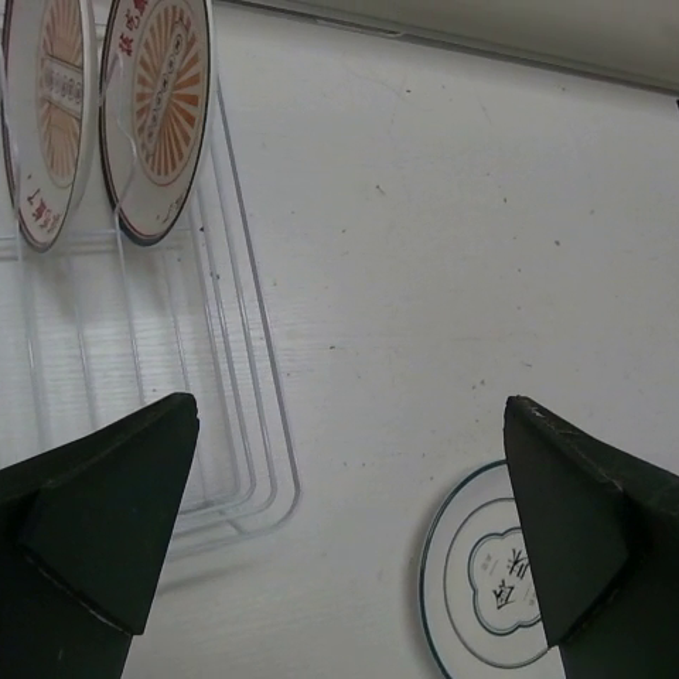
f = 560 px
<question>If this photo were rotated 90 degrees clockwise, would the rack at <48, 345> end up nearer the bottom or top?
1) bottom
2) top</question>
<answer>2) top</answer>
<question>If this photo were printed as a transparency, would the rack at <48, 345> appear on the right or left when viewed face-down?
1) right
2) left</question>
<answer>1) right</answer>
<question>Of the two upright gridlines in a rule-of-thirds overlay, which one, left or right, is closer to the white plate at <48, 34>?
1) right
2) left</question>
<answer>2) left</answer>
